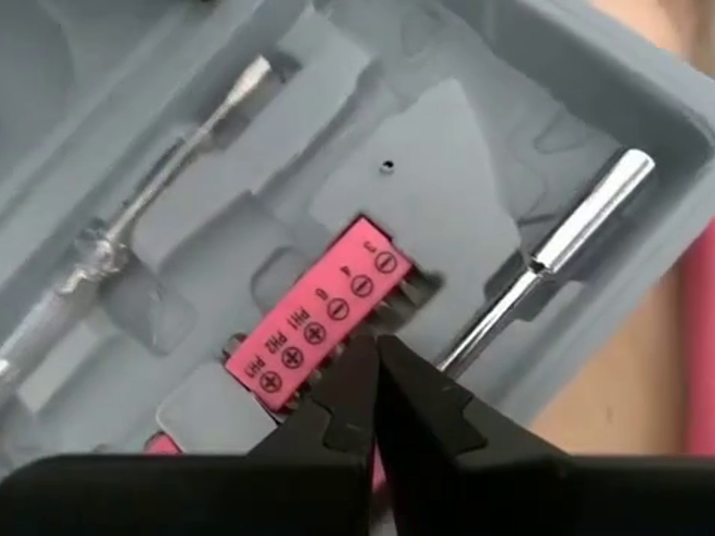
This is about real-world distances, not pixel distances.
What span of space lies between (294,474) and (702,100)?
0.127 metres

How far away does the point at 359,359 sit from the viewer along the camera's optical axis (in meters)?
0.090

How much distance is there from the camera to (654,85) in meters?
0.116

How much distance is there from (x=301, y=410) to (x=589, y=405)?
0.103 metres

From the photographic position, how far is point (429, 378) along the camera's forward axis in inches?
3.19

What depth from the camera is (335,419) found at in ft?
0.216

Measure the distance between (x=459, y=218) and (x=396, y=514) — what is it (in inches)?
2.76

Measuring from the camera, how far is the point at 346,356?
9.1 cm

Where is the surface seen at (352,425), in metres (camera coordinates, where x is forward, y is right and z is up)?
(0.064, -0.001, -0.021)

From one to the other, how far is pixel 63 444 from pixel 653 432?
16.8 cm

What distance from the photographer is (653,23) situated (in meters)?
0.148

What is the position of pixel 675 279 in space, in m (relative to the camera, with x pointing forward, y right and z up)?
(0.142, 0.090, -0.003)

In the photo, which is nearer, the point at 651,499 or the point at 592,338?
the point at 651,499

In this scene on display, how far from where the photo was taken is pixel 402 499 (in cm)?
8.0

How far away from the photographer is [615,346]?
14.0 centimetres

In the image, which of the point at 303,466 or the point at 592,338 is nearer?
the point at 303,466

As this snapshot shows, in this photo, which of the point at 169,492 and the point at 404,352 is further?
the point at 404,352

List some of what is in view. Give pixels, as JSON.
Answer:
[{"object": "bit holder", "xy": [322, 323]}]
